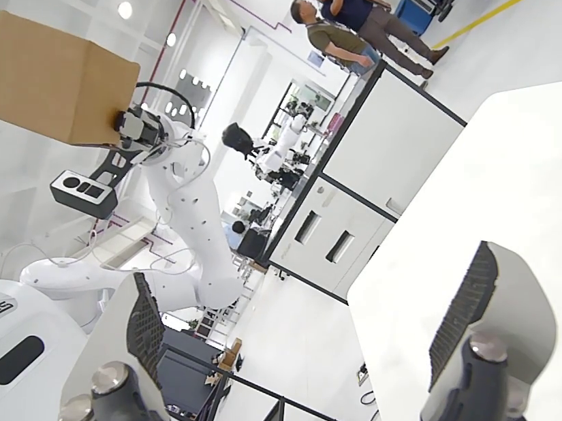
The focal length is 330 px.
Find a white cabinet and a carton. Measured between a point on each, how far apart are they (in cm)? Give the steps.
White cabinet: pixel (361, 181), depth: about 106.0 cm
Carton: pixel (58, 88), depth: about 24.5 cm
Offset in the image plane: about 34.3 cm
Depth offset = 106.0 - 24.5 = 81.5 cm
Total distance = sqrt(offset in the image plane^2 + depth offset^2) = sqrt(34.3^2 + 81.5^2) = 88.4 cm
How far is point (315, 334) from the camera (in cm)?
280.2
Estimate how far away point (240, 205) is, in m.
5.155
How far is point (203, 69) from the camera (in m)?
5.434
